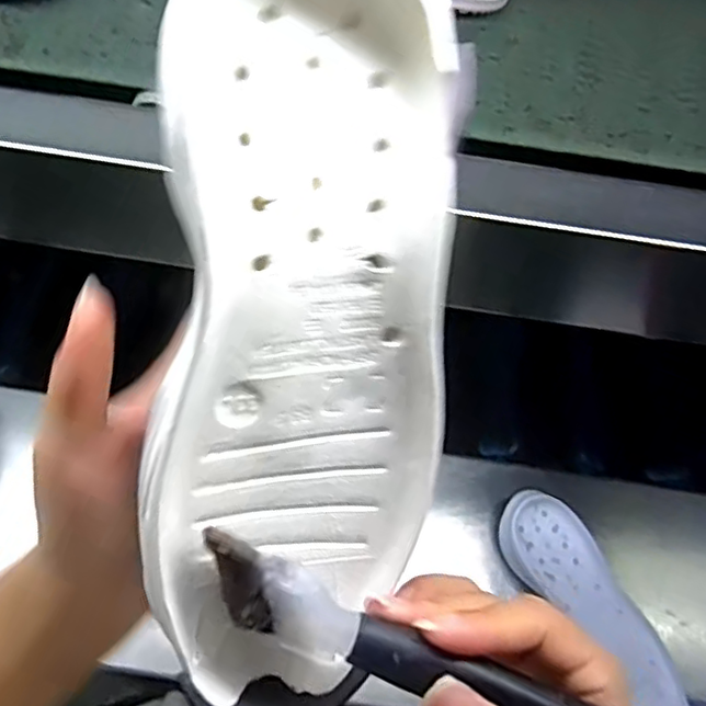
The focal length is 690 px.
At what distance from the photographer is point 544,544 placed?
647mm

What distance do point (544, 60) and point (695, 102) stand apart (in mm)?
88

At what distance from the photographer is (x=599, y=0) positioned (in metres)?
0.423

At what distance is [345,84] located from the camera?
0.194m

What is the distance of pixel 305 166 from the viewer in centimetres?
19.7

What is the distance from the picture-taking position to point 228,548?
20.5cm

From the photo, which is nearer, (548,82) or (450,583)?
(450,583)

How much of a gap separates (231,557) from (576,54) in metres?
0.349

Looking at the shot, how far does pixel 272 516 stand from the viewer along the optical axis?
0.228 meters

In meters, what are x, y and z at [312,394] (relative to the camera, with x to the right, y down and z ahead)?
(-0.013, 0.013, 0.220)

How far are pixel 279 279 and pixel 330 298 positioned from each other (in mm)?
18

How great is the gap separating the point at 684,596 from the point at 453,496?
21.9 cm

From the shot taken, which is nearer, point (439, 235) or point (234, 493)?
point (439, 235)

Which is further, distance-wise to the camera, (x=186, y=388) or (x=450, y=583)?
(x=450, y=583)

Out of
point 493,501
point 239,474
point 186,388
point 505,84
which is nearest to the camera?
point 186,388

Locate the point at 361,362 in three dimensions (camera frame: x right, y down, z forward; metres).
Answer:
(0.002, 0.003, 0.220)

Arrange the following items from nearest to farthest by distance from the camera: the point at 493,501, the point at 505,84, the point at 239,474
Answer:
the point at 239,474
the point at 505,84
the point at 493,501

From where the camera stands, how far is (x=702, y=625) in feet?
2.134

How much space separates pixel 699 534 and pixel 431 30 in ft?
2.036

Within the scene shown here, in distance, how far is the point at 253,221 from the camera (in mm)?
195

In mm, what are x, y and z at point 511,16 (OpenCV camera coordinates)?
(96, -203, 408)

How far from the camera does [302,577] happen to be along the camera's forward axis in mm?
207
